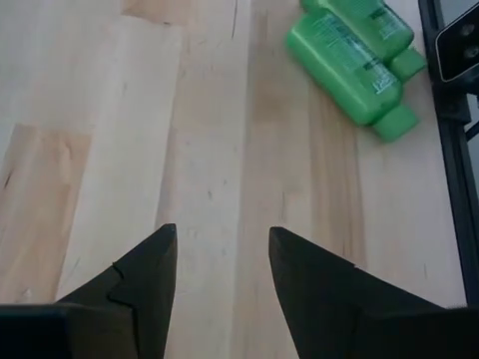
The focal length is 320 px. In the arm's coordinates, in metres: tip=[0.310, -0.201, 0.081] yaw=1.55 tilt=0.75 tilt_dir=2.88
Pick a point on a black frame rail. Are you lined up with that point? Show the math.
Black frame rail: at (461, 161)
Spot straight below the gripper: (185, 265)
Error right in the picture ≈ 0.189 m
Error up in the picture ≈ 0.073 m
Picture right, in the arm's axes = (cos(yaw), sin(yaw)) = (cos(1.55), sin(1.55)) = (0.021, 1.000)
Picture up, in the arm's axes = (-sin(yaw), cos(yaw)) = (-1.000, 0.021)
Move = error right · picture right + error up · picture up = 0.189 · (0.021, 1.000) + 0.073 · (-1.000, 0.021) = (-0.069, 0.191) m
Goal = tip + move = (0.310, -0.201) + (-0.069, 0.191) = (0.241, -0.010) m
Distance to move = √((-0.069)² + 0.191²) = 0.203 m
Lined up (within 0.02 m)? 0.203 ≥ 0.02, so no
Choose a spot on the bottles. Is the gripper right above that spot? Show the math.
Bottles: at (351, 54)
Spot straight below the gripper: (185, 265)
Error right in the picture ≈ 0.100 m
Error up in the picture ≈ 0.131 m
Picture right, in the arm's axes = (cos(yaw), sin(yaw)) = (cos(1.55), sin(1.55)) = (0.021, 1.000)
Picture up, in the arm's axes = (-sin(yaw), cos(yaw)) = (-1.000, 0.021)
Move = error right · picture right + error up · picture up = 0.100 · (0.021, 1.000) + 0.131 · (-1.000, 0.021) = (-0.129, 0.103) m
Goal = tip + move = (0.310, -0.201) + (-0.129, 0.103) = (0.181, -0.098) m
Distance to move = √((-0.129)² + 0.103²) = 0.165 m
Lined up (within 0.02 m)? 0.165 ≥ 0.02, so no
